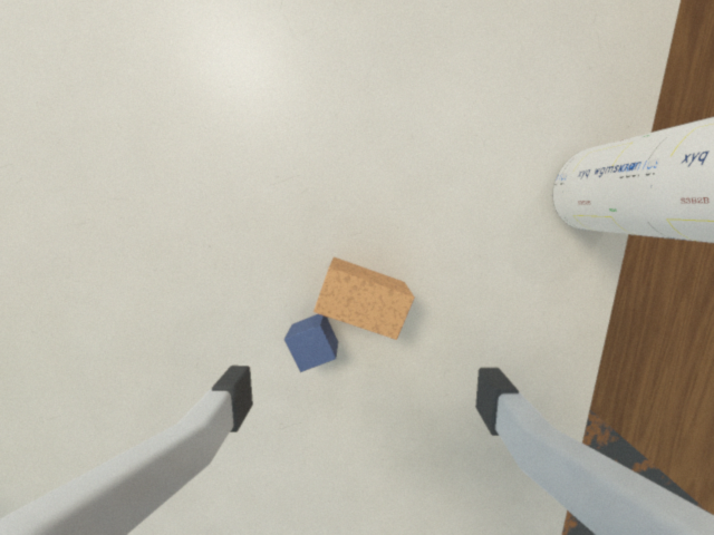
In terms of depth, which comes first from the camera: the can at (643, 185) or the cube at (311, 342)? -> the can
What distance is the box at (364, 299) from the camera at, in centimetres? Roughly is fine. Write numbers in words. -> twenty-two centimetres
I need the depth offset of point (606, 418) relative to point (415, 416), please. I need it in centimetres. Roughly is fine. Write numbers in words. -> thirty centimetres
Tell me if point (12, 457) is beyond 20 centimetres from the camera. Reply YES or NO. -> YES
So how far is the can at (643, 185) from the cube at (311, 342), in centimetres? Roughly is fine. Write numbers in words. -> twenty-four centimetres
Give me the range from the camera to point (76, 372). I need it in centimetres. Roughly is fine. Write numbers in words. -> twenty-eight centimetres
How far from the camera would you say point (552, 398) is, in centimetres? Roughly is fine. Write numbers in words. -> twenty-nine centimetres
